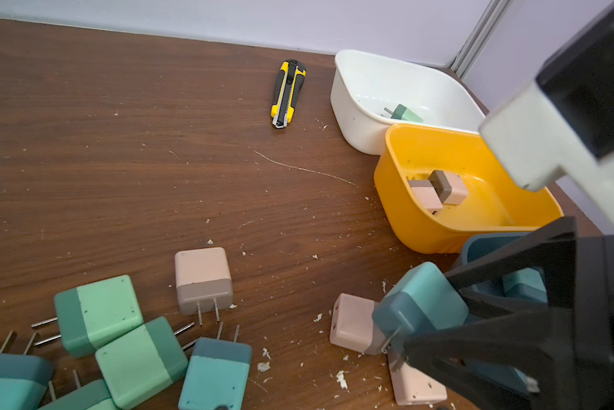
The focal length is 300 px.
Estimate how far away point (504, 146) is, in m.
0.10
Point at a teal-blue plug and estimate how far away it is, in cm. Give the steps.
Pixel: (217, 377)
Edge pixels: (189, 364), (247, 377)
Span in pixels = sqrt((247 - 189)^2 + (377 - 364)^2) = 59 px
Physical span: about 4.0 cm
Distance from the camera = focal length * physical span / span in pixels = 300 * 4.0 / 59 = 20.3 cm
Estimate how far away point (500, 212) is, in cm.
46.8
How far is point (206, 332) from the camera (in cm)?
24.8
